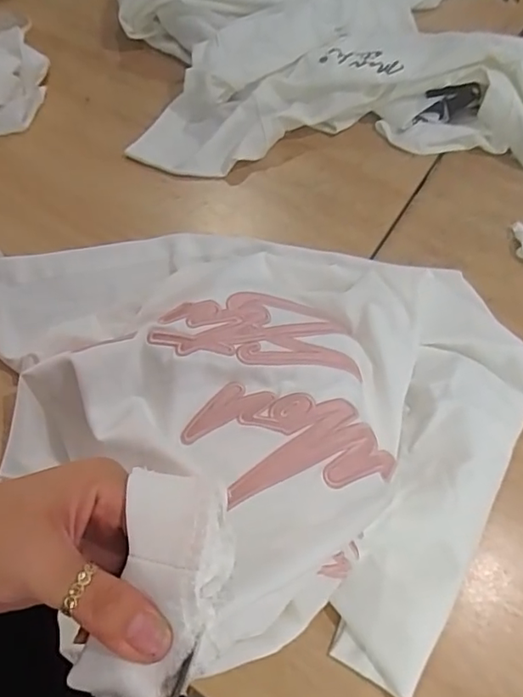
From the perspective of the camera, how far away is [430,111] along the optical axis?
0.622 metres

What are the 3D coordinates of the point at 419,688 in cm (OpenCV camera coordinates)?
(10.3, 22.3, 36.9)

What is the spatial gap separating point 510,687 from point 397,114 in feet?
1.848

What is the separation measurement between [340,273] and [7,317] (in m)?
0.312

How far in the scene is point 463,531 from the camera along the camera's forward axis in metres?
0.395

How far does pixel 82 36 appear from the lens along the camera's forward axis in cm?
69.6

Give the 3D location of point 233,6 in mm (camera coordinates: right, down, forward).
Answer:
(-37, -435, 668)

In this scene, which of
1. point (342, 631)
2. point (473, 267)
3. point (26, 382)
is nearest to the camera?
point (342, 631)

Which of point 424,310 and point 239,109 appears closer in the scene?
point 424,310

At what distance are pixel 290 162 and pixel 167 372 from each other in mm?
340

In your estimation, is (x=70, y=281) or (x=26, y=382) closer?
(x=26, y=382)

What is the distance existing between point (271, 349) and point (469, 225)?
0.295m

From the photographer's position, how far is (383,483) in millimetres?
371

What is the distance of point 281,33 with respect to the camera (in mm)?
643

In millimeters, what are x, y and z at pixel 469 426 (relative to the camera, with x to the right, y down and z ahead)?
(161, 60, 433)

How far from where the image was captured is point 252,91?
2.014 feet

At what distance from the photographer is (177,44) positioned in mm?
692

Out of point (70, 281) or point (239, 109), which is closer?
point (70, 281)

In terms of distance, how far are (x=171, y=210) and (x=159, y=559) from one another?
17.34 inches

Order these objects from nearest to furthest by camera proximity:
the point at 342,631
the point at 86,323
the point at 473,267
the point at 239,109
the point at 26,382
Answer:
the point at 342,631
the point at 26,382
the point at 86,323
the point at 473,267
the point at 239,109

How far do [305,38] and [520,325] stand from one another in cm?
42.0

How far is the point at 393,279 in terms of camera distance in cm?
50.7

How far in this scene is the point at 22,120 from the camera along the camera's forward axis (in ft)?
2.030
